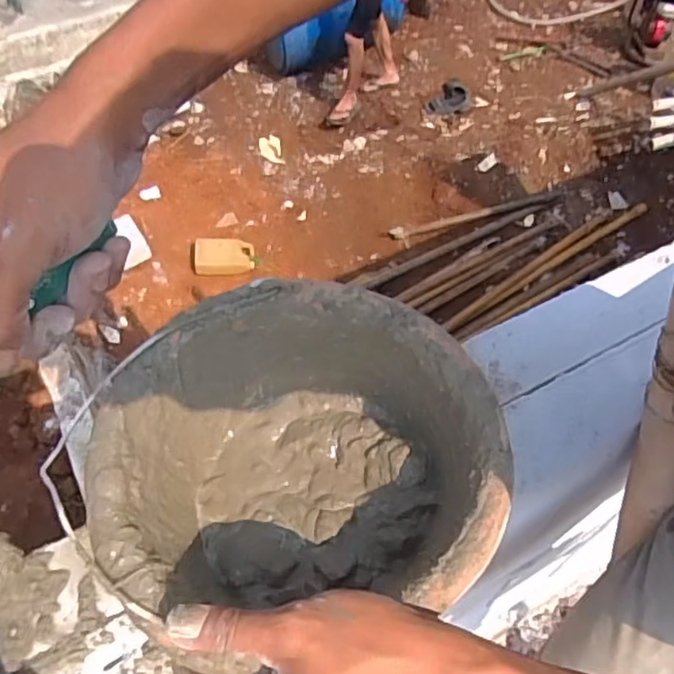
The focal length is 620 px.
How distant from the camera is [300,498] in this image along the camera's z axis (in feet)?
1.564

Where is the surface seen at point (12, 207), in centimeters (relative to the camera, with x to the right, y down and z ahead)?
(-12.2, -4.9, 23.5)

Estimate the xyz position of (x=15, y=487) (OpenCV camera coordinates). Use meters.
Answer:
(-1.078, 0.503, 2.126)

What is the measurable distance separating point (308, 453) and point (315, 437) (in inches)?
0.56

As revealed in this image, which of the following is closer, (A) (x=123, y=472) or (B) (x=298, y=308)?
(A) (x=123, y=472)

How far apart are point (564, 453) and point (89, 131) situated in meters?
0.476

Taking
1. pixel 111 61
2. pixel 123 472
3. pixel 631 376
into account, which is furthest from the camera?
pixel 631 376

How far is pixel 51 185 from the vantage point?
9.57 inches

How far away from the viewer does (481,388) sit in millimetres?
404

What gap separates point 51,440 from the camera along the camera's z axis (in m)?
2.190

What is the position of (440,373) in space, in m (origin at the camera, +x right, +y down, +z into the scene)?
(0.070, 0.024, 0.424)

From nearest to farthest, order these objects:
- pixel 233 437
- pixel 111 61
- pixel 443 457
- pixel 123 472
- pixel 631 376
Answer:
1. pixel 111 61
2. pixel 123 472
3. pixel 443 457
4. pixel 233 437
5. pixel 631 376

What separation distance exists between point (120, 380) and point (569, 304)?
45.6 centimetres

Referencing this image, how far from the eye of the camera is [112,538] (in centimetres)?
36.0

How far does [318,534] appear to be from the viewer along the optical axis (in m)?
0.449

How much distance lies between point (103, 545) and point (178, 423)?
0.364ft

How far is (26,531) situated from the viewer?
212.1cm

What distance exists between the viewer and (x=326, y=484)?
1.559ft

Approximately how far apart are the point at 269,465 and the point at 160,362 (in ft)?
0.406

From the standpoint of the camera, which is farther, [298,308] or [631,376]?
[631,376]

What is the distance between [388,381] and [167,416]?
163 mm

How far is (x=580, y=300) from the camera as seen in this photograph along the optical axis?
65.1cm
